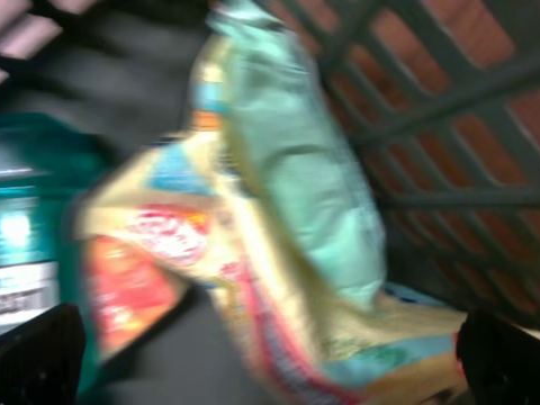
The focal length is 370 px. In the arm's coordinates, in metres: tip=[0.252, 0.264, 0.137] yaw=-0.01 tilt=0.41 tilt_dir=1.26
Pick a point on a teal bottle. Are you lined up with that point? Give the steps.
Teal bottle: at (8, 168)
Spot straight below the gripper: (266, 298)
Error right in the image ≈ -0.114 m
Error up in the image ≈ 0.044 m
Image right, in the arm's axes = (cos(yaw), sin(yaw)) = (cos(-0.01), sin(-0.01)) = (1.000, -0.010)
Image up, in the arm's axes = (-sin(yaw), cos(yaw)) = (0.010, 1.000)
Move = error right × image right + error up × image up = -0.114 × (1.000, -0.010) + 0.044 × (0.010, 1.000) = (-0.114, 0.045) m
Target = tip + move = (0.252, 0.264) + (-0.114, 0.045) = (0.138, 0.309) m
Distance to move = √((-0.114)² + 0.045²) = 0.123 m
Lined up (within 0.02 m)? 0.123 ≥ 0.02, so no
